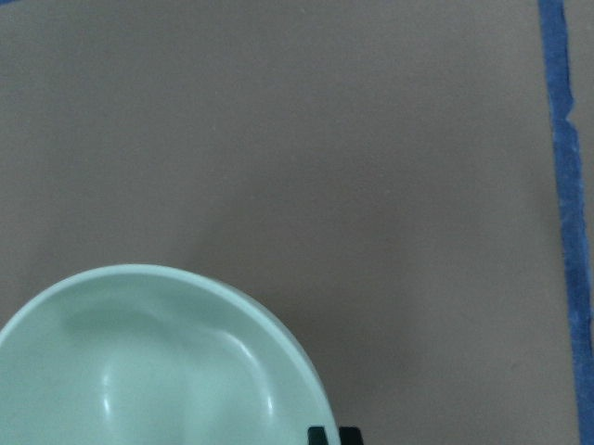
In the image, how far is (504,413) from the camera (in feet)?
0.61

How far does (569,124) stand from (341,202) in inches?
3.80

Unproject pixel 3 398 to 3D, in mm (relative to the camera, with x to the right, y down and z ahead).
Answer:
(-118, 71, 171)

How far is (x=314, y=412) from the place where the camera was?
0.17m

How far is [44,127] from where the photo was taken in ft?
0.69

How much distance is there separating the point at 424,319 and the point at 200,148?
0.417ft

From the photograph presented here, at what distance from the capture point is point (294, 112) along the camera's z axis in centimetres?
19.0

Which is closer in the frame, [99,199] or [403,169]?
[403,169]

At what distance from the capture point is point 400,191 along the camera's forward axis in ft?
0.61

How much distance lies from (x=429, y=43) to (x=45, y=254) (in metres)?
0.21

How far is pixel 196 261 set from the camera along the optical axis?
204mm

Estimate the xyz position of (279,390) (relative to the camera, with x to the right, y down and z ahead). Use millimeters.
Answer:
(-8, 72, 181)

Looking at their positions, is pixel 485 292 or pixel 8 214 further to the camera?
pixel 8 214

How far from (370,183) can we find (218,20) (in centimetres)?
9.9

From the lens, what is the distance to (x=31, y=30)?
0.21m

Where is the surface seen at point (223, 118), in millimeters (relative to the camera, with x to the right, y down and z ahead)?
(-34, -47, 195)

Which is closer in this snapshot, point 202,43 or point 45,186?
point 202,43

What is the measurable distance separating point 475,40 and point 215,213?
13.4cm

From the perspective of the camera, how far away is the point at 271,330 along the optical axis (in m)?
0.17

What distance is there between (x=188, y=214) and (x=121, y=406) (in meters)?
0.09

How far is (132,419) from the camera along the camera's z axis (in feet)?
0.62
